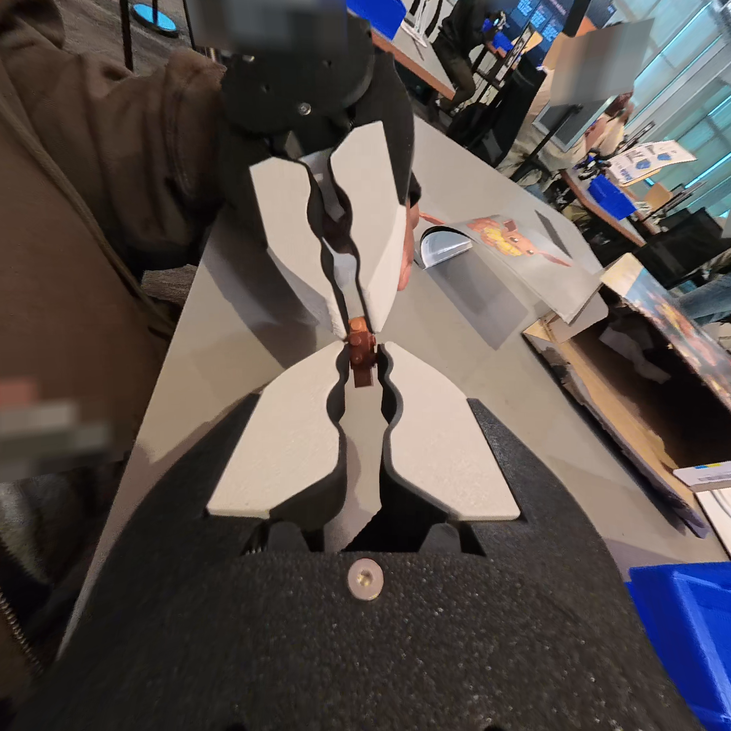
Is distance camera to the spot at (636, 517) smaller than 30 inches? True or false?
True
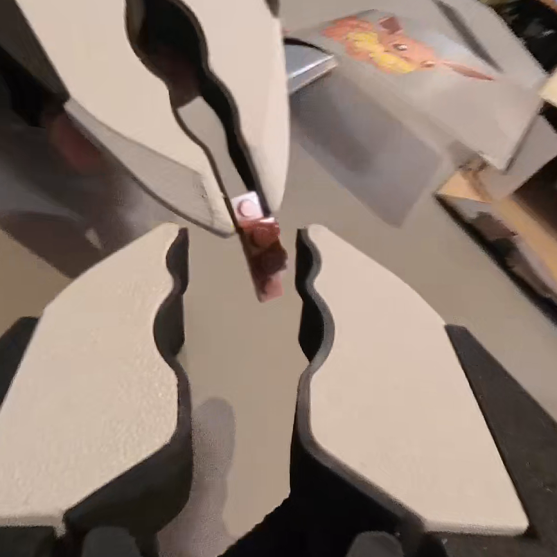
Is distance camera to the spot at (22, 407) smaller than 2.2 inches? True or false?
False
